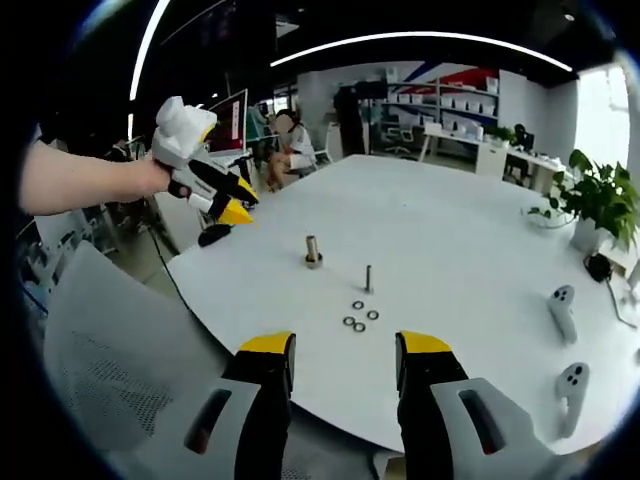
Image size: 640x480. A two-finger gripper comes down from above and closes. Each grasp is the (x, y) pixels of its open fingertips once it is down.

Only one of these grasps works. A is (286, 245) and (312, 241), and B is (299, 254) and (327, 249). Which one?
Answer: B

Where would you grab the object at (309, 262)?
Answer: [[301, 253], [324, 248]]

